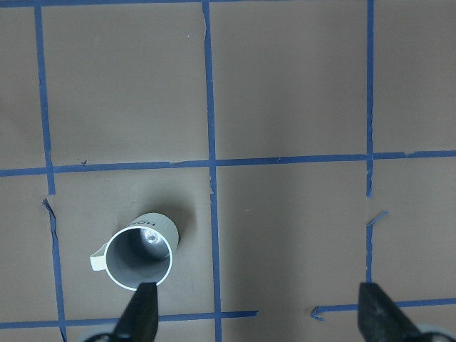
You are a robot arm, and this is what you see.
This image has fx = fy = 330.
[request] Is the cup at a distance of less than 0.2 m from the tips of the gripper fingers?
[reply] No
